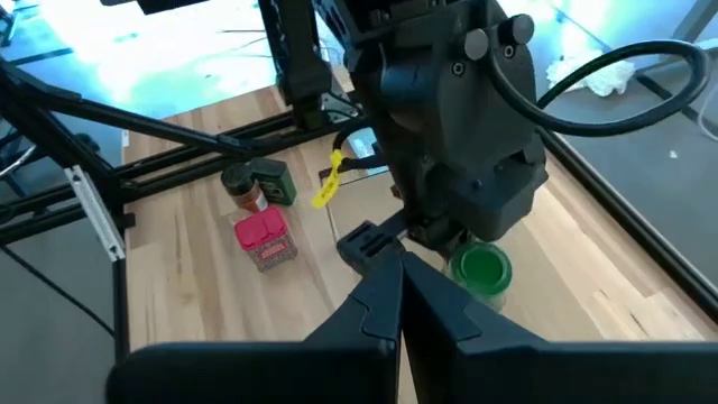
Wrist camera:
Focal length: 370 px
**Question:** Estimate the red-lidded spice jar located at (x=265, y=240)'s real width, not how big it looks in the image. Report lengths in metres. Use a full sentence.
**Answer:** The estimated width of the red-lidded spice jar located at (x=265, y=240) is 0.061 m.

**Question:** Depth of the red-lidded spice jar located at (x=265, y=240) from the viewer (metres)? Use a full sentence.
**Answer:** From where the picture was taken, the red-lidded spice jar located at (x=265, y=240) is about 0.483 m away.

